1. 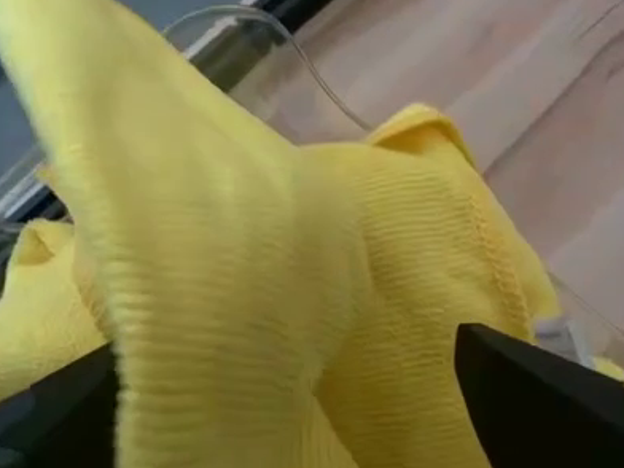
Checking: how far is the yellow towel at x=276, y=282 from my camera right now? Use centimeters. 10
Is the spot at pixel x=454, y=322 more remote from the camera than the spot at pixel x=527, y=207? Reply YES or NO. NO
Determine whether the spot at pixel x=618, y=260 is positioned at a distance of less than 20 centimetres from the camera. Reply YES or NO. NO
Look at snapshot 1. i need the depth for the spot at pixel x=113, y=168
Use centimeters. 8
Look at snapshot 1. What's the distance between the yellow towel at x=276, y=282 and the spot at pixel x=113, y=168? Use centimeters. 4
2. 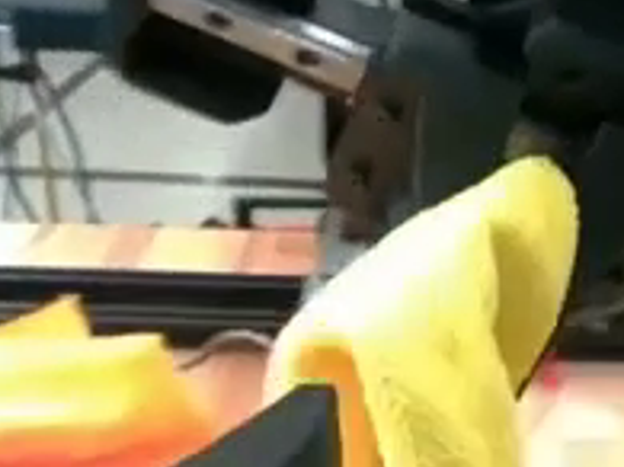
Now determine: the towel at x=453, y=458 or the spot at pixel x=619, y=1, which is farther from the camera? spot at pixel x=619, y=1
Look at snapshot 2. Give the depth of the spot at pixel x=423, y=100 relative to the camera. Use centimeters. 20
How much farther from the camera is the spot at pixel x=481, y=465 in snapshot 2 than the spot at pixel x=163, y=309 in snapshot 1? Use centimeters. 4
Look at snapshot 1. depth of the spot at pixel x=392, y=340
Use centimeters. 13
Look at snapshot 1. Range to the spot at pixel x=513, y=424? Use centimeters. 9
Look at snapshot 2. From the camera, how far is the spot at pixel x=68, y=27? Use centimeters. 104
